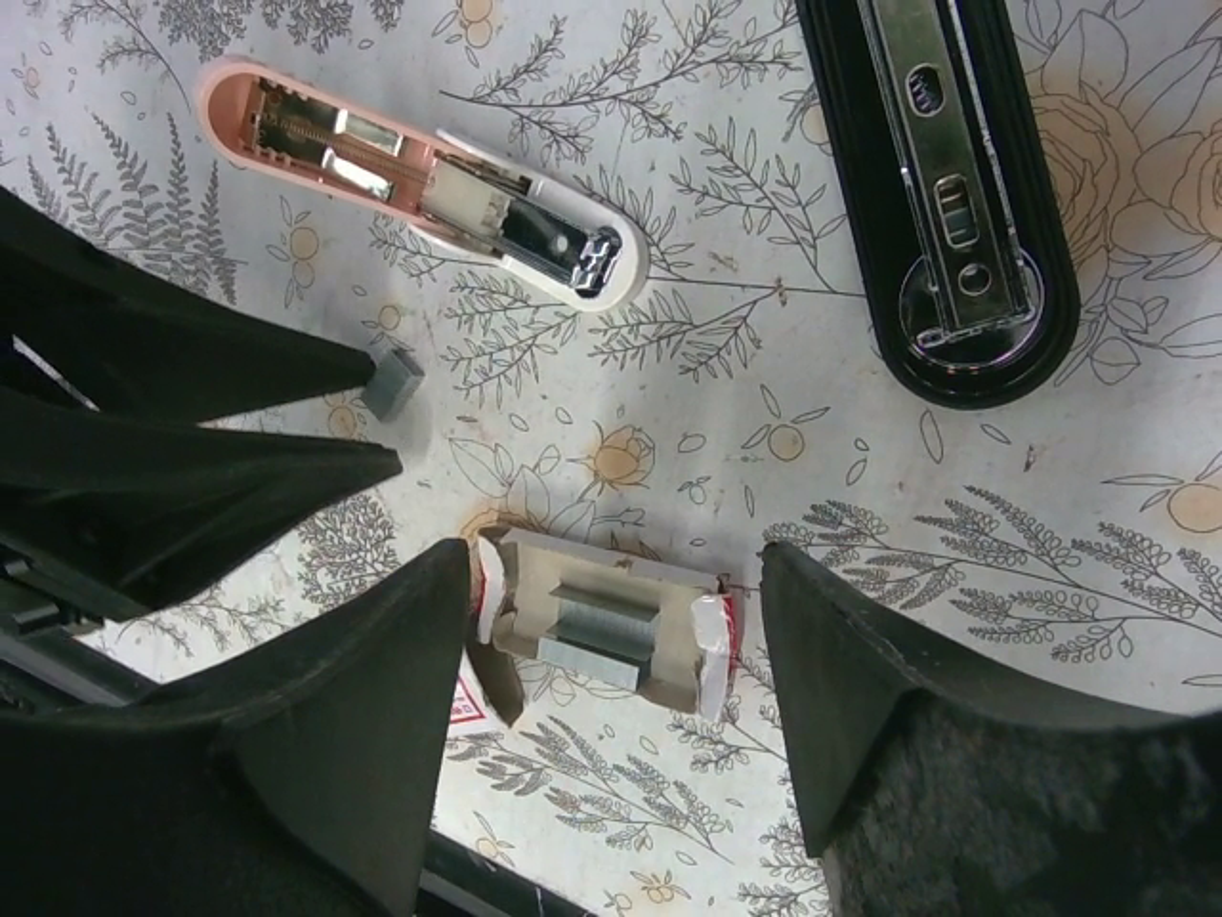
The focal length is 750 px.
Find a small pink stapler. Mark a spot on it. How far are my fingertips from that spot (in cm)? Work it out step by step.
Where the fingertips would meet: pixel (614, 560), depth ≈ 14.9 cm
Small pink stapler: pixel (485, 209), depth ≈ 19.8 cm
Ahead = object depth - fingertip depth = 19.8 - 14.9 = 4.9 cm
Right of the fingertips ≈ -3.4 cm
Down from the fingertips ≈ -8.7 cm
Distance = √(ahead² + right² + down²) = √(4.9² + (-3.4)² + (-8.7)²) = 10.5 cm
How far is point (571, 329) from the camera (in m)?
0.21
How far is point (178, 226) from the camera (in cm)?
27.3
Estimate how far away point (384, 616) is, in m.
0.10
